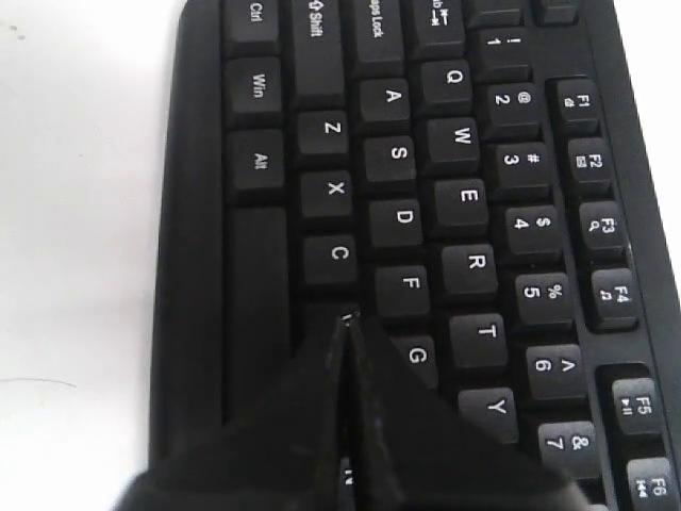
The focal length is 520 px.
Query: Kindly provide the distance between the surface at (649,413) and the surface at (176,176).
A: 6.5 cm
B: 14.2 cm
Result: B
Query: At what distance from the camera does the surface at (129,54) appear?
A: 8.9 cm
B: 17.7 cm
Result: B
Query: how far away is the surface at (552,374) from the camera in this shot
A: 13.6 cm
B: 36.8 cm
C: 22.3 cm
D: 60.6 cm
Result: A
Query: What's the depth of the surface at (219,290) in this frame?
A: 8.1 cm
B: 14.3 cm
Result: B
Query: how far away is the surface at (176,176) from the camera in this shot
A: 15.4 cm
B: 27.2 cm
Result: A
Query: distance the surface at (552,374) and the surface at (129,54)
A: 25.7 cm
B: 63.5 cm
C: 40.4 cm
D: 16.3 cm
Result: D
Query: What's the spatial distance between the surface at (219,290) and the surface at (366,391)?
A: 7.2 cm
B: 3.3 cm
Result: A
